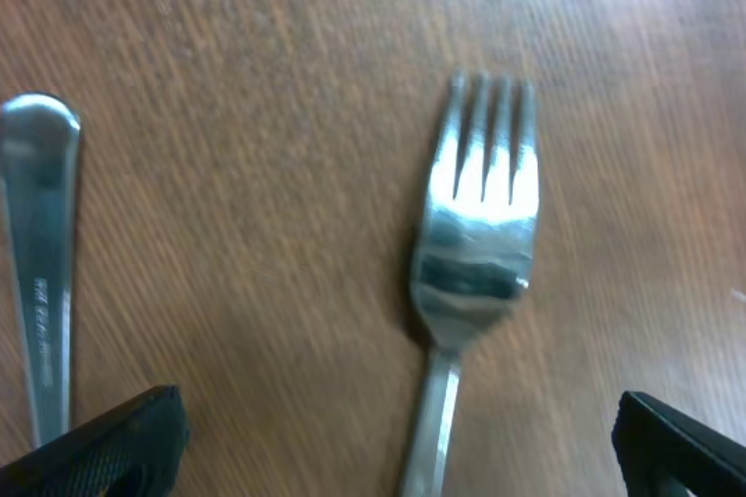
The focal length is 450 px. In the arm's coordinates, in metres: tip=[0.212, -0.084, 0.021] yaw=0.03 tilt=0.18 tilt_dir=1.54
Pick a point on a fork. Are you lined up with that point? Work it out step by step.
Fork: at (471, 265)
Where the gripper would land: (393, 337)
Gap right in the picture ≈ 0.019 m
Gap up in the picture ≈ 0.025 m
Picture right, in the arm's axes = (cos(yaw), sin(yaw)) = (cos(0.03), sin(0.03)) = (1.000, 0.030)
Picture up, in the arm's axes = (-sin(yaw), cos(yaw)) = (-0.030, 1.000)
Move = gap right · picture right + gap up · picture up = 0.019 · (1.000, 0.030) + 0.025 · (-0.030, 1.000) = (0.018, 0.026) m
Goal = tip + move = (0.212, -0.084) + (0.018, 0.026) = (0.230, -0.058) m
Distance to move = √(0.018² + 0.026²) = 0.032 m
Lined up (within 0.02 m)? 0.032 ≥ 0.02, so no
